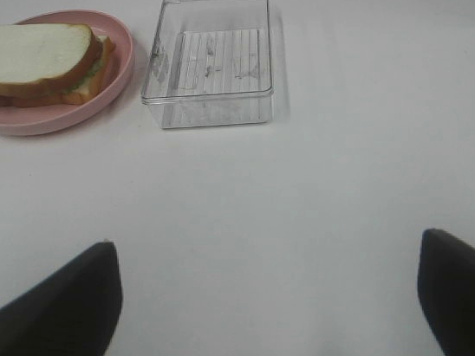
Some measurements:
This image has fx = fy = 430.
distance, fingertips to the plate at (114, 82) (m): 0.409
